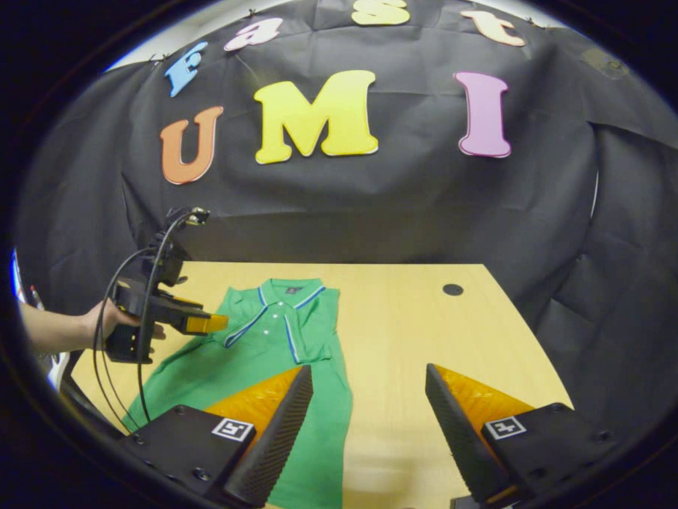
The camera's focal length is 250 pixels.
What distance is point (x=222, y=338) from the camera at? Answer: 43cm.
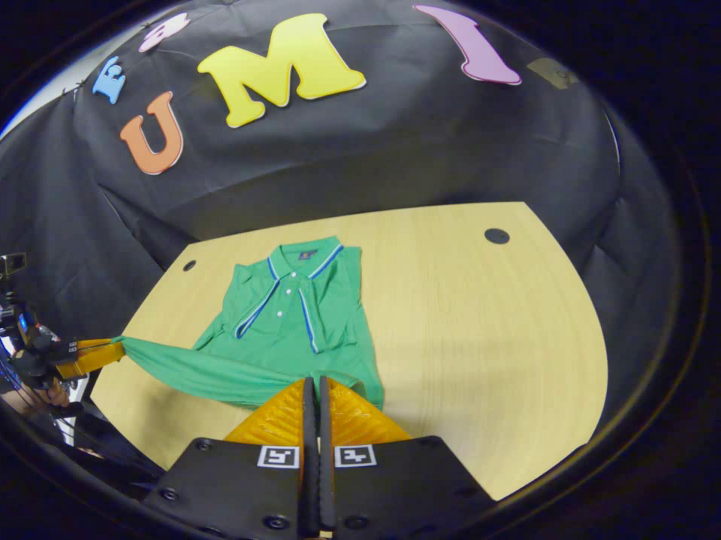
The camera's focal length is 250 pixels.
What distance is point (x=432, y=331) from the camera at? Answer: 33cm.
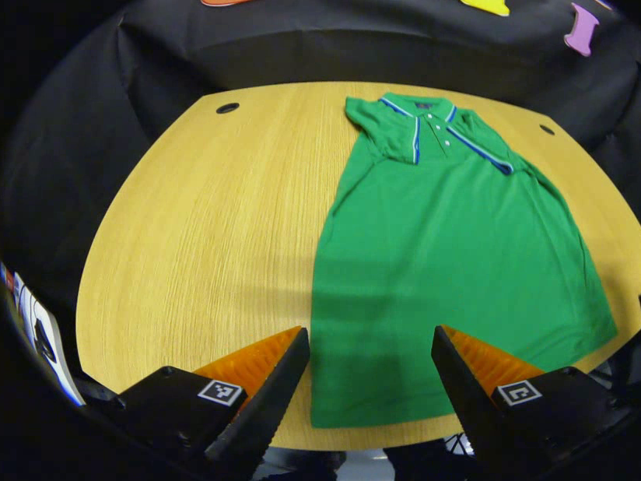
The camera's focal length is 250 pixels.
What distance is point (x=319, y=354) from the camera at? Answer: 19cm.
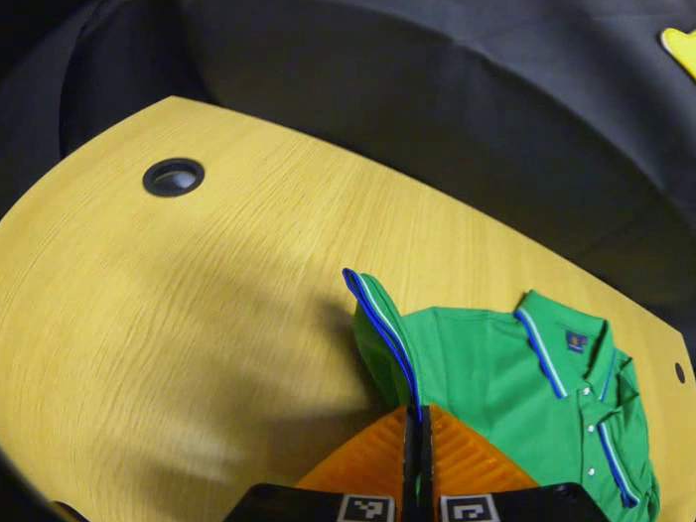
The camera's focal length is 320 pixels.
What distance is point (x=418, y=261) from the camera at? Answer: 24cm.
